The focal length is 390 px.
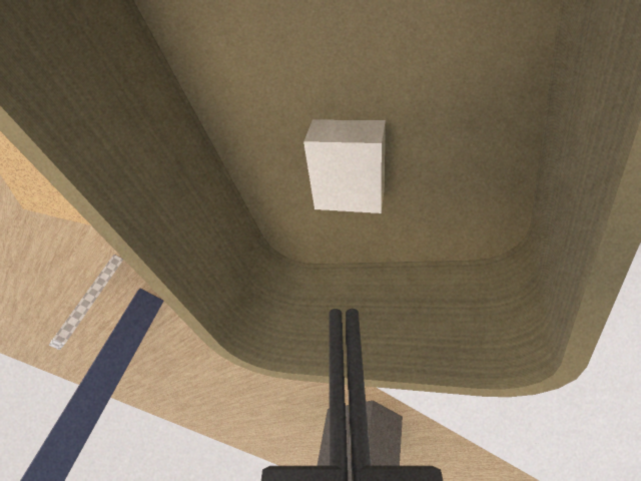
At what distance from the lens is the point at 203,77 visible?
0.160m

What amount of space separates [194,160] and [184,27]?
0.052 m

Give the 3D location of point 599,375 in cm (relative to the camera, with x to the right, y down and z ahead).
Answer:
(19.6, 9.5, 27.3)

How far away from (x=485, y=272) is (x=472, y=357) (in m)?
0.048

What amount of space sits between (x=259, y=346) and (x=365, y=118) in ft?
0.404

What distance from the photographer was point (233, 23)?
0.141 metres

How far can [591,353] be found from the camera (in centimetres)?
12.7

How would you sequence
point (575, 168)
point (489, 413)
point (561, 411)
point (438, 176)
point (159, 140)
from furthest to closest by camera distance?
point (489, 413) > point (561, 411) > point (438, 176) > point (159, 140) > point (575, 168)

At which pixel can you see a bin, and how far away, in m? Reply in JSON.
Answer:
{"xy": [465, 172], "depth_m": 0.168}

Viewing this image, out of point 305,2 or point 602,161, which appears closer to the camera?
point 602,161

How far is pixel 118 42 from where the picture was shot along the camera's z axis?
5.31 inches

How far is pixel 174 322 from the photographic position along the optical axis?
222.2 centimetres

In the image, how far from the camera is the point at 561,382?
0.145 metres

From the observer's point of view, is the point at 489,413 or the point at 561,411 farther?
the point at 489,413

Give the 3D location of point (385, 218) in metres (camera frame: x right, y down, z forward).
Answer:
(0.033, -0.011, 0.198)

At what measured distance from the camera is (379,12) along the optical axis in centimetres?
12.9

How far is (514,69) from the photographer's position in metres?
0.133

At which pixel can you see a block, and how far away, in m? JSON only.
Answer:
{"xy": [347, 164], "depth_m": 0.157}

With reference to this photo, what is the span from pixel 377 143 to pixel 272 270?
109mm
